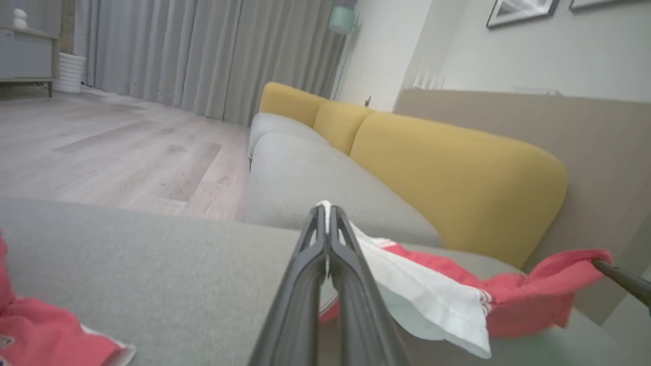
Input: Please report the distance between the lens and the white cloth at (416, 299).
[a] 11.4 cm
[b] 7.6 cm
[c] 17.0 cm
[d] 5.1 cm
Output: a
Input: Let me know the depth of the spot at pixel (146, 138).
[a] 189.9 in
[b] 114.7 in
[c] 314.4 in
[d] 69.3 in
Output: d
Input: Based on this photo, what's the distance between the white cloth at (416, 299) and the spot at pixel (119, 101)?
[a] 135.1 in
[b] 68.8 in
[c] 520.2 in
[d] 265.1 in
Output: a
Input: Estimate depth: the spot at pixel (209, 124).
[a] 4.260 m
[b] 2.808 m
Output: b
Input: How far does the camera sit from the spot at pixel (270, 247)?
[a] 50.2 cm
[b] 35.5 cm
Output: b
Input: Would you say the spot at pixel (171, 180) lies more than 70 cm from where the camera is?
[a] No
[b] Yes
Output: b
